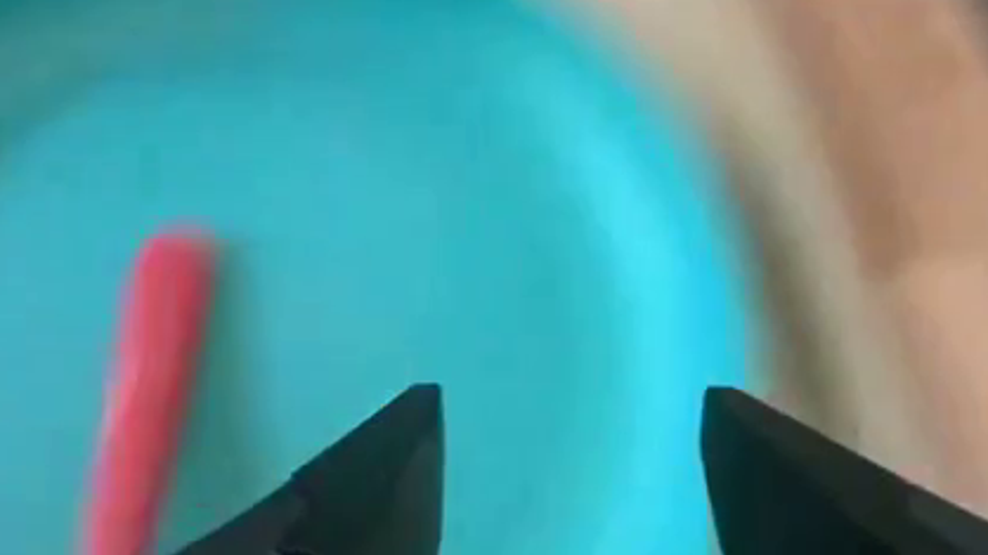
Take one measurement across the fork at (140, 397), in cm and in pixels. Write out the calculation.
True size ~ 2.0 cm
Edge pixels: (106, 391), (188, 406)
Size in pixels = sqrt((188 - 106)**2 + (406 - 391)**2) = 83 px
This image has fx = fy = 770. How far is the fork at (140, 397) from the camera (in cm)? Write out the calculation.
Depth = focal length * true size / size in pixels = 770 * 2.0 / 83 = 18.6 cm
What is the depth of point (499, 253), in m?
0.222
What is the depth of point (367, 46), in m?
0.239
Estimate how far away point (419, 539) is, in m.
0.088
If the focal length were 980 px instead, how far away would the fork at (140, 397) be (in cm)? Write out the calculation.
Depth = focal length * true size / size in pixels = 980 * 2.0 / 83 = 23.6 cm
